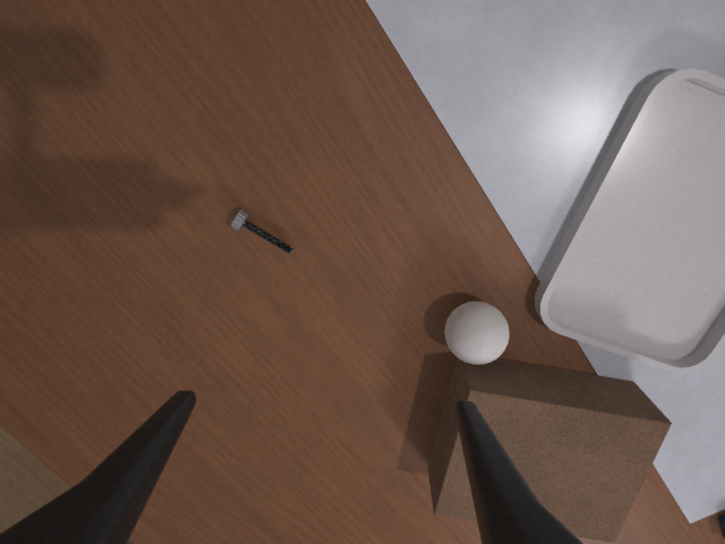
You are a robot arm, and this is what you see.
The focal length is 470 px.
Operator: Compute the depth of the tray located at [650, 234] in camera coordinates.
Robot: 412 mm
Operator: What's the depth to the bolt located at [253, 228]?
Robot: 414 mm
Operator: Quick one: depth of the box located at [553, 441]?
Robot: 414 mm
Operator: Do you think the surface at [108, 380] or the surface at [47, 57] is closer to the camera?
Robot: the surface at [47, 57]
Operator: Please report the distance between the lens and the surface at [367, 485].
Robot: 524 mm
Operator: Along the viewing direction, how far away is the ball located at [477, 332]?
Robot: 396 mm
